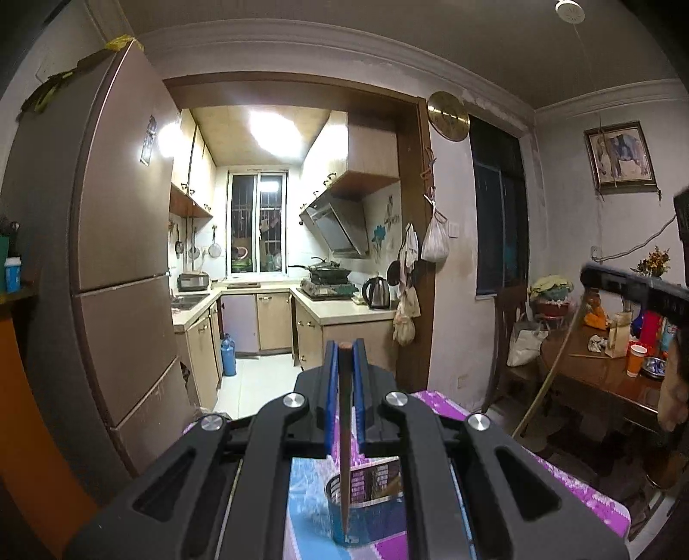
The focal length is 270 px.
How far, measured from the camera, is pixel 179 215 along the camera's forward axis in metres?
2.506

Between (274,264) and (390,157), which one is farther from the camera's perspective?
(274,264)

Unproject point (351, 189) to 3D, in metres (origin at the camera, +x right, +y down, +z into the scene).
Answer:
(0.048, -0.731, 1.939)

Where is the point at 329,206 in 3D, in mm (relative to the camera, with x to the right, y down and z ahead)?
(-129, -641, 2119)

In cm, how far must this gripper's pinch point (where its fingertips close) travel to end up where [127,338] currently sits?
75.0

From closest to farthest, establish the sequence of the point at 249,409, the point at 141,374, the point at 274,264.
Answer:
the point at 141,374 < the point at 249,409 < the point at 274,264

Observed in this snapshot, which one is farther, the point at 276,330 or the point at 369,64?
the point at 276,330

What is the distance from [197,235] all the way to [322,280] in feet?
6.020

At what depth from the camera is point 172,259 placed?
7.656 feet

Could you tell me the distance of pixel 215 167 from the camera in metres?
2.742

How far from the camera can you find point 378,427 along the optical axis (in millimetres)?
66

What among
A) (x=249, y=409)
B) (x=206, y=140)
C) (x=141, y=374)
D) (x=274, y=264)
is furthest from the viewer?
(x=274, y=264)

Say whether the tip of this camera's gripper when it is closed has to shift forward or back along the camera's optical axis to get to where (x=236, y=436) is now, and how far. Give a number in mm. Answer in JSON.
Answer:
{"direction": "back", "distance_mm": 70}

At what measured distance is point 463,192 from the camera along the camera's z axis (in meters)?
1.435

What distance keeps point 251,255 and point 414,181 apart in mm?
2441

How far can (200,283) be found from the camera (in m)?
2.589

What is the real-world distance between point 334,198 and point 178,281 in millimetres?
1895

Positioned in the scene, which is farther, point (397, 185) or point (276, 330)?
point (276, 330)

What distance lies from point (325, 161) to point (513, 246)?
1659mm

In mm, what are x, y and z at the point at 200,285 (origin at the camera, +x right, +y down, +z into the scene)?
(-1583, 11, 2587)

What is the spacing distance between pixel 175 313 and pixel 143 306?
0.978 m

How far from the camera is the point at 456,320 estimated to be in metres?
1.494

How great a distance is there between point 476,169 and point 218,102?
1715 mm

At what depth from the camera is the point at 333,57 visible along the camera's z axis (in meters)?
1.084

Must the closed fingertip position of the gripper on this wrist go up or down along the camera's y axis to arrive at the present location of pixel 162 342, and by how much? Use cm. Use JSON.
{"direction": "down", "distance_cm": 17.7}

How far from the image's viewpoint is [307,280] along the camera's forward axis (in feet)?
8.149

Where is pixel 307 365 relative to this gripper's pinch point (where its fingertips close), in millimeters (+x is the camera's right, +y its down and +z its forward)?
(-324, 649, 2042)
